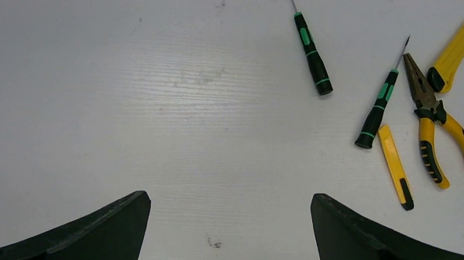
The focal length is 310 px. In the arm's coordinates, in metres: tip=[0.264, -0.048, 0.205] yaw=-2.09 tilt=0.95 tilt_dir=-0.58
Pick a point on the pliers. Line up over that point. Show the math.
Pliers: pixel (430, 112)
Where the gripper would land: (223, 189)
Gap right in the image: about 0.234 m
Gap up in the image: about 0.088 m
Image right, in the arm's axes = (cos(yaw), sin(yaw)) = (cos(-2.09), sin(-2.09)) = (-0.496, -0.868)
Image up, in the arm's axes = (-sin(yaw), cos(yaw)) = (0.868, -0.496)
Move = gap right * image right + gap up * image up = 0.234 * (-0.496, -0.868) + 0.088 * (0.868, -0.496) = (-0.040, -0.247) m
Goal = tip + move = (0.264, -0.048) + (-0.040, -0.247) = (0.224, -0.295) m
Distance to move = sqrt((-0.040)^2 + (-0.247)^2) = 0.250 m
Lined up to begin with (within 0.02 m)? 0.250 >= 0.02, so no
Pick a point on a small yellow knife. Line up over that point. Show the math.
Small yellow knife: pixel (441, 73)
Where the gripper would land: (223, 189)
Gap right in the image: about 0.248 m
Gap up in the image: about 0.132 m
Image right, in the arm's axes = (cos(yaw), sin(yaw)) = (cos(-2.09), sin(-2.09)) = (-0.496, -0.868)
Image up, in the arm's axes = (-sin(yaw), cos(yaw)) = (0.868, -0.496)
Move = gap right * image right + gap up * image up = 0.248 * (-0.496, -0.868) + 0.132 * (0.868, -0.496) = (-0.008, -0.281) m
Goal = tip + move = (0.264, -0.048) + (-0.008, -0.281) = (0.256, -0.329) m
Distance to move = sqrt((-0.008)^2 + (-0.281)^2) = 0.281 m
Lined up to begin with (within 0.02 m)? 0.281 >= 0.02, so no
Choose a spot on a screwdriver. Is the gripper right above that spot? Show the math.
Screwdriver: pixel (318, 69)
Where the gripper would land: (223, 189)
Gap right in the image: about 0.103 m
Gap up in the image: about 0.132 m
Image right, in the arm's axes = (cos(yaw), sin(yaw)) = (cos(-2.09), sin(-2.09)) = (-0.496, -0.868)
Image up, in the arm's axes = (-sin(yaw), cos(yaw)) = (0.868, -0.496)
Move = gap right * image right + gap up * image up = 0.103 * (-0.496, -0.868) + 0.132 * (0.868, -0.496) = (0.063, -0.155) m
Goal = tip + move = (0.264, -0.048) + (0.063, -0.155) = (0.327, -0.203) m
Distance to move = sqrt(0.063^2 + (-0.155)^2) = 0.167 m
Lined up (within 0.02 m)? 0.167 >= 0.02, so no
